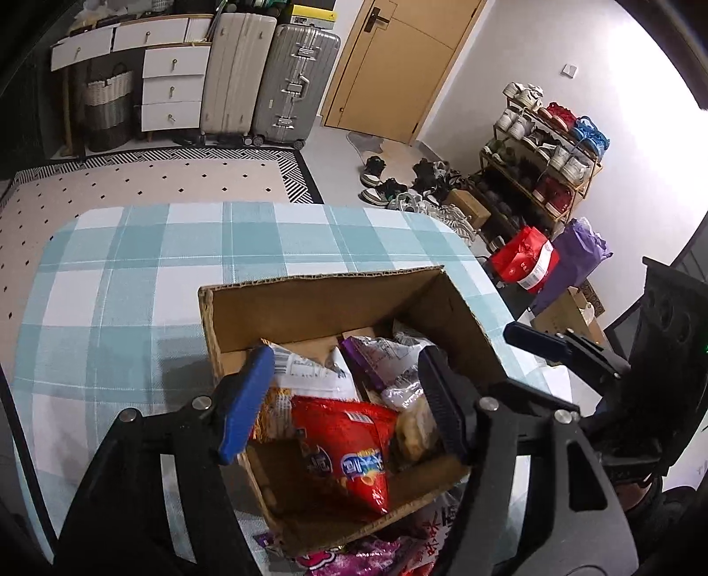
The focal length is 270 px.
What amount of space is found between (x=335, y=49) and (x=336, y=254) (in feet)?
5.422

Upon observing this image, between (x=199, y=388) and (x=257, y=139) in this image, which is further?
(x=257, y=139)

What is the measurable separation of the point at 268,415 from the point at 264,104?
184.4 centimetres

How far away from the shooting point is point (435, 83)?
239.1 centimetres

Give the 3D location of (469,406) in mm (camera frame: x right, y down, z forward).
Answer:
(38, 40, 73)

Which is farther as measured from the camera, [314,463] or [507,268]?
[507,268]

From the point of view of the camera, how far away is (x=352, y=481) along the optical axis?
0.457ft

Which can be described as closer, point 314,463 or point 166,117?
point 314,463

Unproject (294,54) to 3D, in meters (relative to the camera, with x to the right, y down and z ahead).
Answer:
(-0.327, -1.369, 1.219)

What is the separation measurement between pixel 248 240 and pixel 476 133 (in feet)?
9.127

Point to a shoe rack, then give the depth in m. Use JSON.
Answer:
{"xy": [544, 155], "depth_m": 1.281}

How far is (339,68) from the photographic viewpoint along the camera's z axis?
2.040 meters

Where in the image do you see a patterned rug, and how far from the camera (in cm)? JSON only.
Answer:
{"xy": [155, 177], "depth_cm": 119.8}

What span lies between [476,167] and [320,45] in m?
1.840

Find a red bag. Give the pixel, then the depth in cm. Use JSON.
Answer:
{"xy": [350, 448], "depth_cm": 15.9}

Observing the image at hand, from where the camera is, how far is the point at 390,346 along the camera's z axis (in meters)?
0.266

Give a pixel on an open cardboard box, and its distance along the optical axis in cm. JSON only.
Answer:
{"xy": [319, 284], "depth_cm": 21.6}

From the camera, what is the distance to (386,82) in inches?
89.67

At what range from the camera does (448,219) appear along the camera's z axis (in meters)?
1.725

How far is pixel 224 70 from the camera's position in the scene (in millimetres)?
1144

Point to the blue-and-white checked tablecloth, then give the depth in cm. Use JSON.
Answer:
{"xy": [133, 275], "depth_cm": 26.9}

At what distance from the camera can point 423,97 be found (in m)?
2.533
